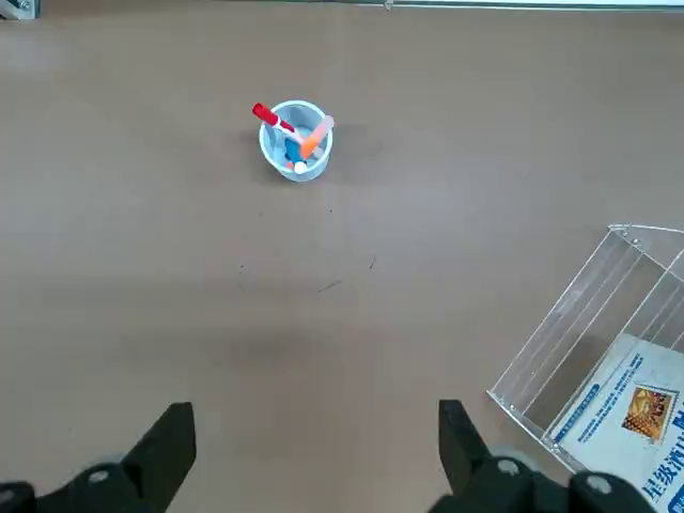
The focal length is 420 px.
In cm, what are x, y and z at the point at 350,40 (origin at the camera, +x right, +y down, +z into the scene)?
(1.0, -31.9, 60.1)

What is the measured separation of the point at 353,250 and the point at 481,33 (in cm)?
37.0

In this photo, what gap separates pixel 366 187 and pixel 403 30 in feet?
0.773

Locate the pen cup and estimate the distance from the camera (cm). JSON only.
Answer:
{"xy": [296, 139], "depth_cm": 53.4}

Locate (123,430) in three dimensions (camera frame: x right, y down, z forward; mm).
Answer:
(-334, 261, 624)

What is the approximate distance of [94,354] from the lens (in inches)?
24.33

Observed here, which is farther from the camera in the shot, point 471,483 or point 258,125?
point 258,125

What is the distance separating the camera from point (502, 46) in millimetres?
603

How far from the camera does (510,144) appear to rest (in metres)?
0.609

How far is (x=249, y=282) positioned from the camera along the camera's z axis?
2.018 ft

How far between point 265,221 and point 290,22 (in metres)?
0.292

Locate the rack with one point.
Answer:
(599, 353)

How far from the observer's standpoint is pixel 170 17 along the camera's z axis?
23.57 inches

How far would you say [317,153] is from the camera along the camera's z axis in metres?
0.553

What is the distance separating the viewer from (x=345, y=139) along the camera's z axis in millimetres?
607

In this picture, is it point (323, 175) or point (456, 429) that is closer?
point (456, 429)

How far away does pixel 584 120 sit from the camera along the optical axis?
608 millimetres

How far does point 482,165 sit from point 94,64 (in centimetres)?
58.8
